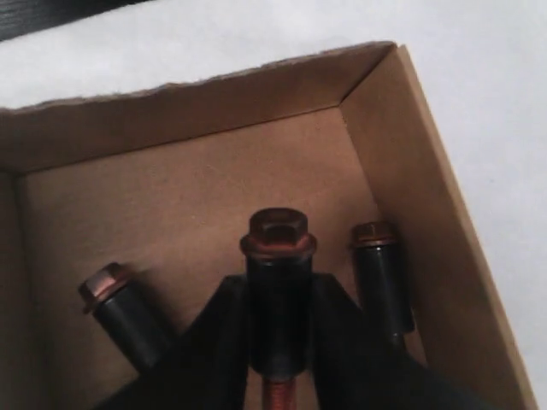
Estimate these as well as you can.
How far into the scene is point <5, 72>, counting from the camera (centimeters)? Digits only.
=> 17.0
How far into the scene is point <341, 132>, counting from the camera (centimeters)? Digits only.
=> 19.4
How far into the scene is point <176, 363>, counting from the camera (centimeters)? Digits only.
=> 7.4
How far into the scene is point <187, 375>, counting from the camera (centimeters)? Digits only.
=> 7.0
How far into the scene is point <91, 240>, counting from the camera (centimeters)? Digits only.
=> 16.3
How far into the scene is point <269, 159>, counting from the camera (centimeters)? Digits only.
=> 18.3
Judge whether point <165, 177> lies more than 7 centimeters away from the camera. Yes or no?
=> Yes
